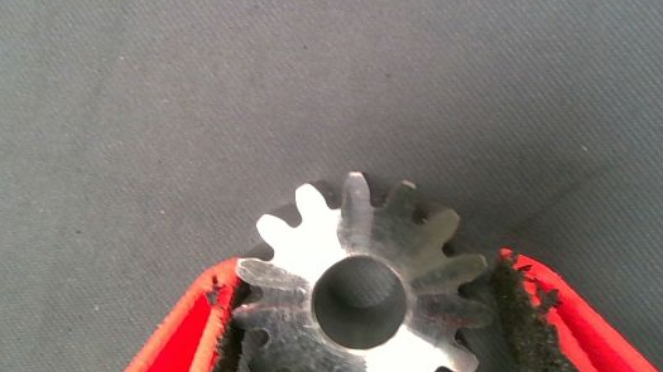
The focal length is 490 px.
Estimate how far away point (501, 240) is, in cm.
9.9
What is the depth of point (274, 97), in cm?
10.2
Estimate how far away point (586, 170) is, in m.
0.098
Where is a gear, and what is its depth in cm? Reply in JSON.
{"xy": [389, 349], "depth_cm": 7.8}
